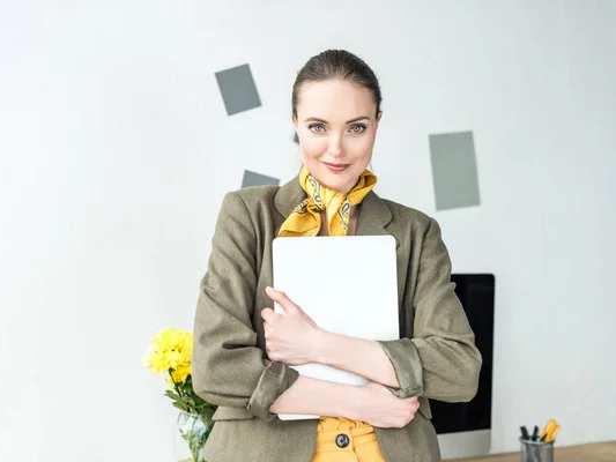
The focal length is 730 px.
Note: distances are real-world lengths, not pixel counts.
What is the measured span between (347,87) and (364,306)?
13.3 inches

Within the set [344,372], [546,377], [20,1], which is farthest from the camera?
[546,377]

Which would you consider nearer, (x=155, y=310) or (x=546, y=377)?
(x=155, y=310)

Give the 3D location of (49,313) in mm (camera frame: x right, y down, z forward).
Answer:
(-585, 187, 1660)

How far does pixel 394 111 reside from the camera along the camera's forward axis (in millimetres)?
2025

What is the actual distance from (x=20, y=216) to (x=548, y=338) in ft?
4.92

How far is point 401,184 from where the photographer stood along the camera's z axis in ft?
6.63

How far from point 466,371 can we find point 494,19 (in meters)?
1.39

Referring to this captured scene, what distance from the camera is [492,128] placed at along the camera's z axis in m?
2.13

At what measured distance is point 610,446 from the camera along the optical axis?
2156mm

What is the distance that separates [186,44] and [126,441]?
964 millimetres

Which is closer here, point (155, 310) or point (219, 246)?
point (219, 246)

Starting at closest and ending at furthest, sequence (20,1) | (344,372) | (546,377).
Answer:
(344,372) → (20,1) → (546,377)

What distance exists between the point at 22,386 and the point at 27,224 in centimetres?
36

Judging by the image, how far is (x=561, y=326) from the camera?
2.18 m

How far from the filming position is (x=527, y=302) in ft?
7.02

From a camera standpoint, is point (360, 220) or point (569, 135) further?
point (569, 135)

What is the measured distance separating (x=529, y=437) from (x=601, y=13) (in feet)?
4.34

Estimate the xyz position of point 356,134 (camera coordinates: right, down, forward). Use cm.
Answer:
(8, -15, 115)

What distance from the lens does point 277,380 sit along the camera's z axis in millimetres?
1023

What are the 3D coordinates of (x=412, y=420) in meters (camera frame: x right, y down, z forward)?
(0.16, 0.29, 1.11)

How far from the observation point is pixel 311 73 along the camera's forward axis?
3.77 feet

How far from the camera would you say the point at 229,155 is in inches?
72.4
